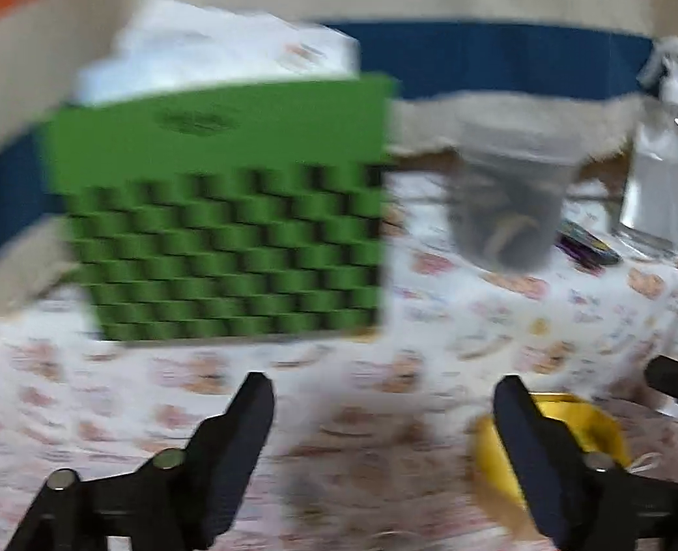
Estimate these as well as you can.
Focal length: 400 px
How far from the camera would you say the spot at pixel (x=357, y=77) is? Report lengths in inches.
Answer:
approximately 6.1 inches
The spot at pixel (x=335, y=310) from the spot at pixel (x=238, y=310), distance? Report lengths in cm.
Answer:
approximately 5.1 centimetres
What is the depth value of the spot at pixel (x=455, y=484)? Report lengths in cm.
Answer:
approximately 26.2 centimetres
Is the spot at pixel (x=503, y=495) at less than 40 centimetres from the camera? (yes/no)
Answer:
yes
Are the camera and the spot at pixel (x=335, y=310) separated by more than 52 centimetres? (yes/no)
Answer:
no
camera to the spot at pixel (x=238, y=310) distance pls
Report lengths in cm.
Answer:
approximately 20.4 centimetres
